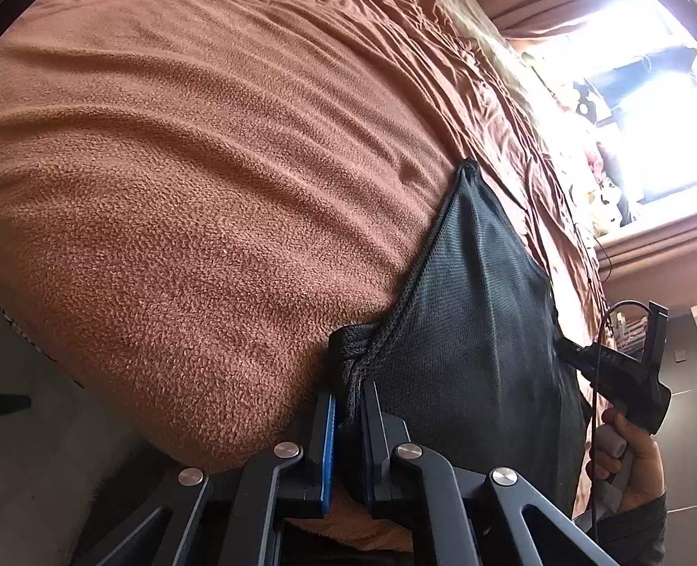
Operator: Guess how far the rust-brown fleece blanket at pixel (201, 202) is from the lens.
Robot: 0.10 m
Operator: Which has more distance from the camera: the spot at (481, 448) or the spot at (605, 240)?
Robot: the spot at (605, 240)
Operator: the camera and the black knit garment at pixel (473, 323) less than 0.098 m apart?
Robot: no
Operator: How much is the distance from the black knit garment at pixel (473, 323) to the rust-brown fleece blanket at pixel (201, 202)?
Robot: 0.16 m
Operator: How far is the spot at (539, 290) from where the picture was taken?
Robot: 0.29 m
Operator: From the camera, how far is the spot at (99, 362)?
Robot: 0.07 m
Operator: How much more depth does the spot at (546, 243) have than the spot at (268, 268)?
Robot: 0.39 m
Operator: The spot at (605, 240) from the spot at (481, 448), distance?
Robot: 1.83 m
